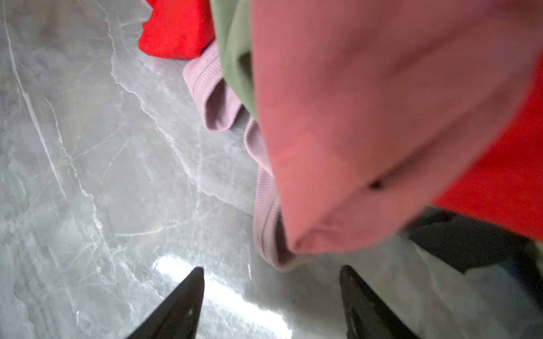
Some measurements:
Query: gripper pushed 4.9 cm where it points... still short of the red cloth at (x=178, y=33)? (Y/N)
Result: Y
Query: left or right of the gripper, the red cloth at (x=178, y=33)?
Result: Going by the photo, left.
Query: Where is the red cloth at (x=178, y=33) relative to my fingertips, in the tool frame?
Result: Shift 6.5 cm left, 10.8 cm up and 10.3 cm forward.
